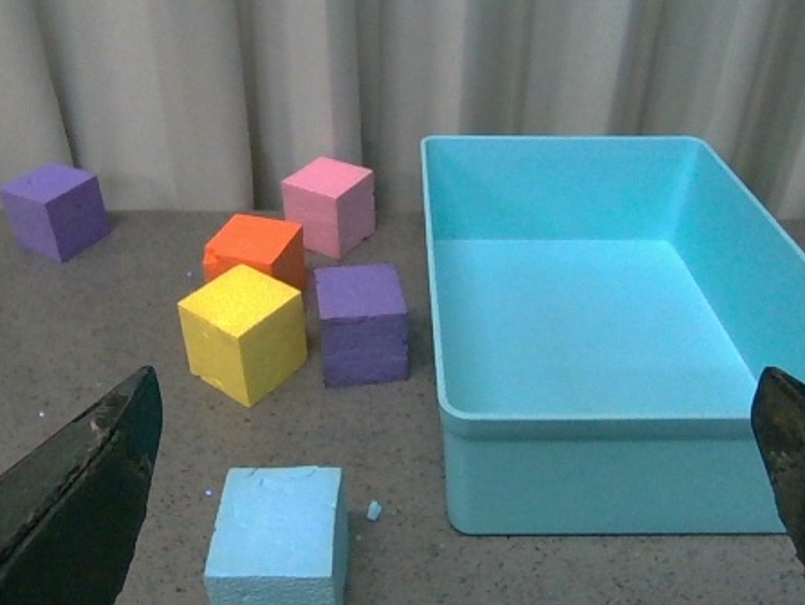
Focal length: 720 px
Does the block @ (244, 324) lie closer than 16 cm to the tips of the claw?
=> No
